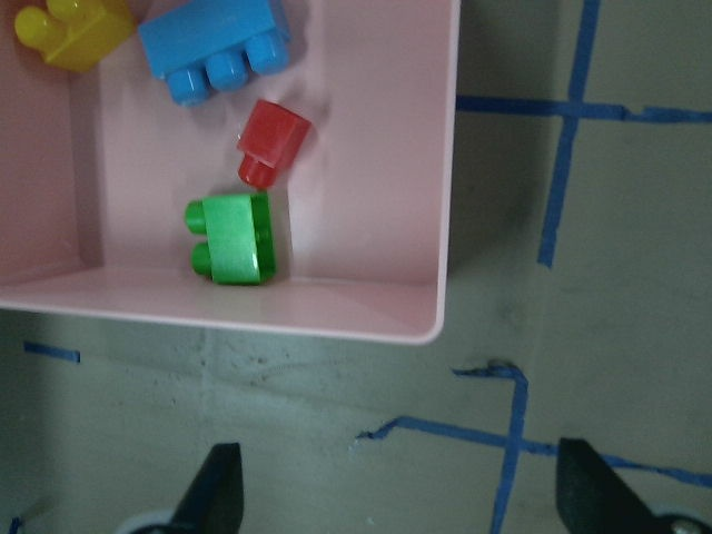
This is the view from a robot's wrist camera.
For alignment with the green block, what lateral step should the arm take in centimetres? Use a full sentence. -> To line the gripper up with the green block, it needs to move 9.9 cm to the left.
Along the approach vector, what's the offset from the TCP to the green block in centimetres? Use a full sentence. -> Depth-wise, along the approach, the green block lies in front of the fingers by 21.3 cm.
